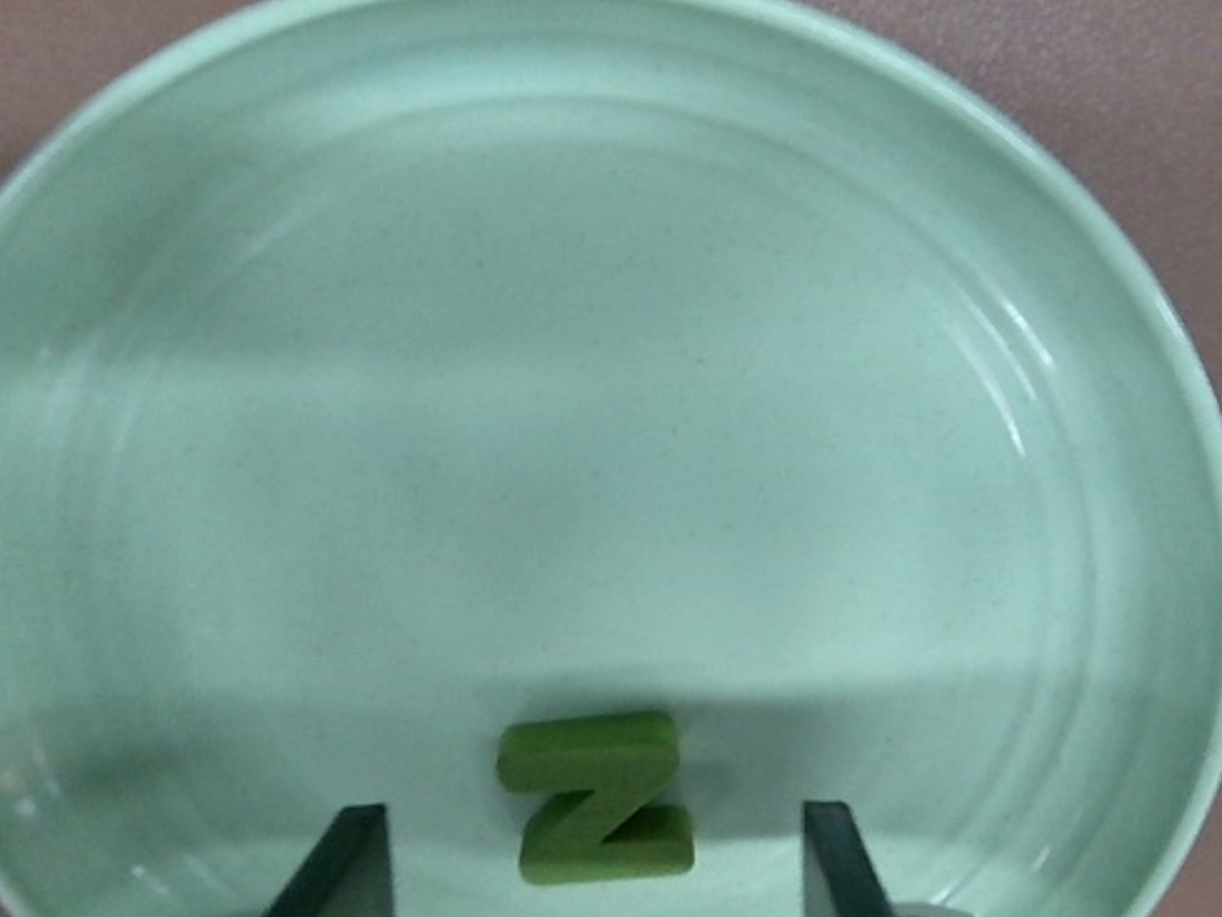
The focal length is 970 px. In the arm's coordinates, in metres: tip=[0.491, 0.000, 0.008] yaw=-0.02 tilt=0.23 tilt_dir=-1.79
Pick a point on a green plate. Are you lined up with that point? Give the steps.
Green plate: pixel (603, 333)
Spot straight below the gripper: (595, 827)
Gap right in the image ≈ 0.002 m
Gap up in the image ≈ 0.085 m
Image right, in the arm's axes = (cos(yaw), sin(yaw)) = (cos(-0.02), sin(-0.02)) = (1.000, -0.020)
Image up, in the arm's axes = (-sin(yaw), cos(yaw)) = (0.020, 1.000)
Move = gap right × image right + gap up × image up = 0.002 × (1.000, -0.020) + 0.085 × (0.020, 1.000) = (0.004, 0.085) m
Goal = tip + move = (0.491, 0.000) + (0.004, 0.085) = (0.495, 0.085) m
Length of the move = √(0.004² + 0.085²) = 0.085 m
Lined up (within 0.02 m)? 0.085 ≥ 0.02, so no
